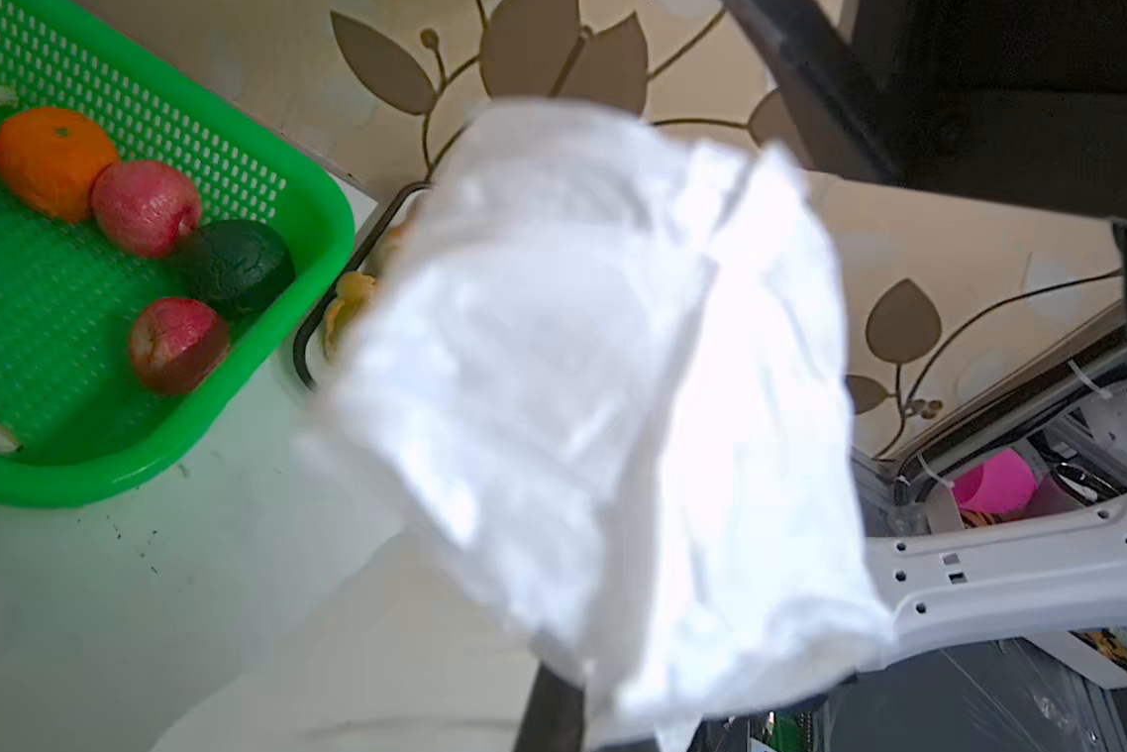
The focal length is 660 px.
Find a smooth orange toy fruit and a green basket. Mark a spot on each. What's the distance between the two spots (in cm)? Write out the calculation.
Smooth orange toy fruit: at (51, 148), depth: about 41.7 cm
Green basket: at (39, 296), depth: about 41.2 cm
Difference in the image plane: about 8.8 cm
Depth difference = 41.7 - 41.2 = 0.5 cm
Distance = sqrt(difference in the image plane^2 + depth difference^2) = sqrt(8.8^2 + 0.5^2) = 8.8 cm
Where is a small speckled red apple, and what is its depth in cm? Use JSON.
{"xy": [177, 338], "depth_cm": 38.7}
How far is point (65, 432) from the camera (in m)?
0.378
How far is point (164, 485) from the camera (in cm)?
39.1
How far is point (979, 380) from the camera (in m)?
0.683
